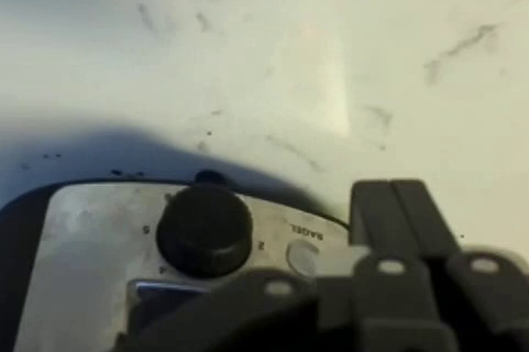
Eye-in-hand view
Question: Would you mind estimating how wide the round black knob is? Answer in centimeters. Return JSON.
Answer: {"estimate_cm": 2.7}

